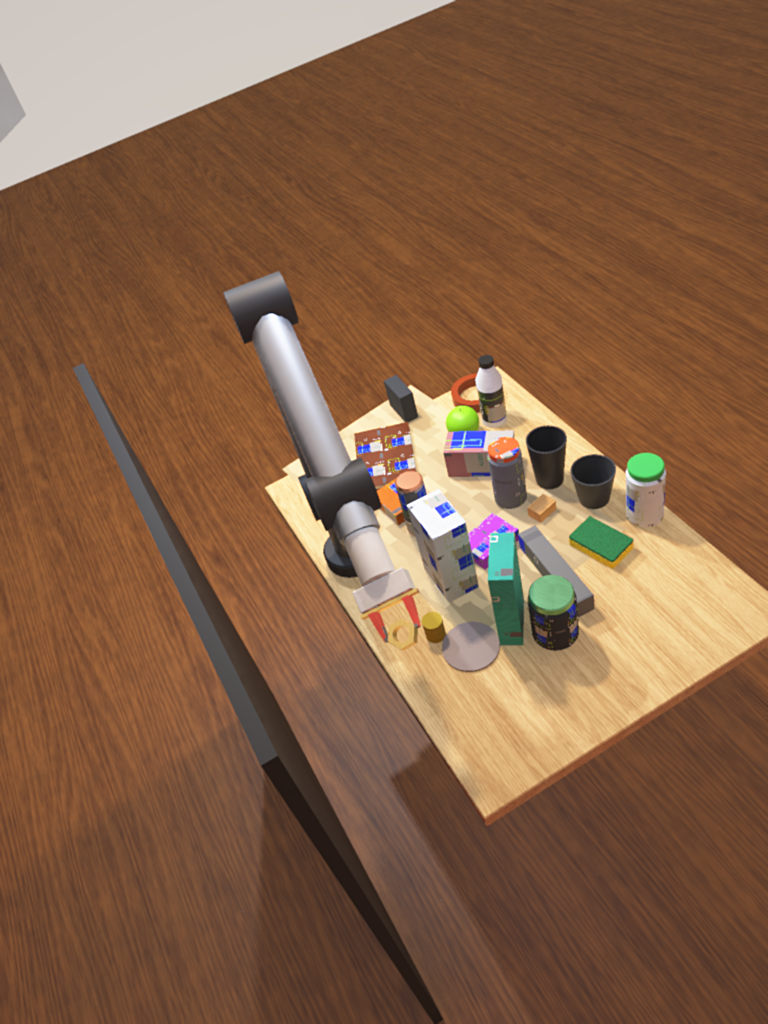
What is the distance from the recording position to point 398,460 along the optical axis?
5.847ft

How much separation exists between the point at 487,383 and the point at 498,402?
2.22 inches

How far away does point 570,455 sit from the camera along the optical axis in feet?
5.602

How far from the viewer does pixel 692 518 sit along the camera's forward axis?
239.5 cm

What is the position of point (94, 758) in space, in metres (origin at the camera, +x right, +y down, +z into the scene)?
(-0.768, 0.654, 2.265)

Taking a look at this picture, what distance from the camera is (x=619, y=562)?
1502 mm

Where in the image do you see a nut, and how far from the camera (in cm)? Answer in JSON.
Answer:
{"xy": [394, 630], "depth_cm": 123.1}

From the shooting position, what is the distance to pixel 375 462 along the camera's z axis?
5.882ft

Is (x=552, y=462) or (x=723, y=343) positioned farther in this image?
(x=723, y=343)

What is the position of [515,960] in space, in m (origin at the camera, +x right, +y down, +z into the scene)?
(0.267, 0.909, 1.730)

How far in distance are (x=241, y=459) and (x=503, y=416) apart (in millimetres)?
1395

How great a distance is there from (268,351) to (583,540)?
0.648 m

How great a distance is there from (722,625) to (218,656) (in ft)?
2.740

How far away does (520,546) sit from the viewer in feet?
5.135

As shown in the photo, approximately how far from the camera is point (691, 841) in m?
1.815

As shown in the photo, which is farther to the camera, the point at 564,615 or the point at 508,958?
the point at 508,958

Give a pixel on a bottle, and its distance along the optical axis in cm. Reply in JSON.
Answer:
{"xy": [490, 393], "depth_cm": 174.0}

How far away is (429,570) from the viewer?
1.547 metres

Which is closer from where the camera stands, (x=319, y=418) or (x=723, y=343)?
(x=319, y=418)
